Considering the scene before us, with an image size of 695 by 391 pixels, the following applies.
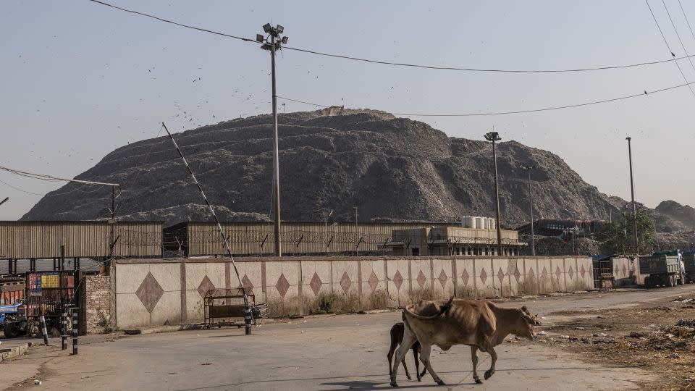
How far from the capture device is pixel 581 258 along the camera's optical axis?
70.3 m

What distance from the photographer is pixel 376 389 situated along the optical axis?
1332 centimetres

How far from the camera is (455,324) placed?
13930 millimetres

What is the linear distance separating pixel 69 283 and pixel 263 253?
46.4m

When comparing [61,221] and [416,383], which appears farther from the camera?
[61,221]

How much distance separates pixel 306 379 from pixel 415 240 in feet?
173

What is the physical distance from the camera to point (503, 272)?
56.4 m

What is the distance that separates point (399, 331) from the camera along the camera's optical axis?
14922 mm

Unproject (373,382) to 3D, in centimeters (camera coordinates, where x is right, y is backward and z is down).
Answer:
(53, -1424, 373)

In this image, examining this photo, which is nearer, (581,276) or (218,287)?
(218,287)

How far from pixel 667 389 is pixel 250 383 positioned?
791cm

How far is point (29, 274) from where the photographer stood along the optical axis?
31156mm

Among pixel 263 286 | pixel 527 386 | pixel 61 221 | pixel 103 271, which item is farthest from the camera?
pixel 61 221

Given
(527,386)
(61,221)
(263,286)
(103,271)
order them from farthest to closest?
(61,221)
(263,286)
(103,271)
(527,386)

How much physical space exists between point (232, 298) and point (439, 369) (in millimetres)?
20327

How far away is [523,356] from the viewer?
1839 cm

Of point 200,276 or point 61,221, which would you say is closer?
point 200,276

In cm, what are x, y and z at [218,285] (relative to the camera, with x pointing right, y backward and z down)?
(-628, -3491, 441)

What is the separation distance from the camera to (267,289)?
121 ft

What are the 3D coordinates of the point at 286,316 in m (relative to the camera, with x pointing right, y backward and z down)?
(-3.20, -37.38, 6.35)

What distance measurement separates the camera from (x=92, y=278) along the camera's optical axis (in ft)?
97.7

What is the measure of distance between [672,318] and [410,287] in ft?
59.6

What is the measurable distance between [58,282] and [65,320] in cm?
910
